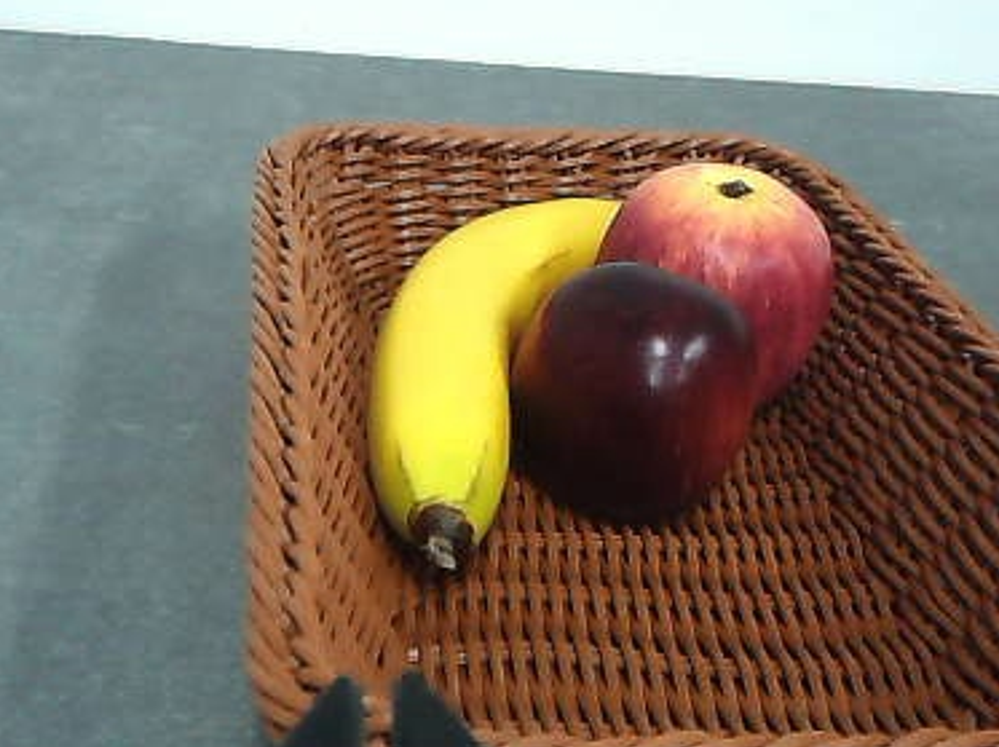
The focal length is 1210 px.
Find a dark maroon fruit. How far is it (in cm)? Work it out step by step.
Pixel: (633, 386)
Opposite edges: (568, 504), (695, 281)
Size in pixels = sqrt((695 - 568)^2 + (504 - 281)^2) = 257 px
Actual size ≈ 6.7 cm
Distance from the camera = focal length * actual size / size in pixels = 1210 * 6.7 / 257 = 31.5 cm
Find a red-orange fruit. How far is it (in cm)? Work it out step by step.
Pixel: (732, 250)
Opposite edges: (647, 179), (816, 336)
Size in pixels = sqrt((816 - 647)^2 + (336 - 179)^2) = 231 px
Actual size ≈ 6.7 cm
Distance from the camera = focal length * actual size / size in pixels = 1210 * 6.7 / 231 = 35.1 cm
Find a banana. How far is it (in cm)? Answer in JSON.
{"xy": [453, 349], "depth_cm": 31.9}
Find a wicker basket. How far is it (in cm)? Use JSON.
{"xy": [309, 448], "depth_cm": 25.2}
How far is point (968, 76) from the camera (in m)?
0.721
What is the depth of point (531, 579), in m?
0.305
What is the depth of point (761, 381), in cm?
35.0
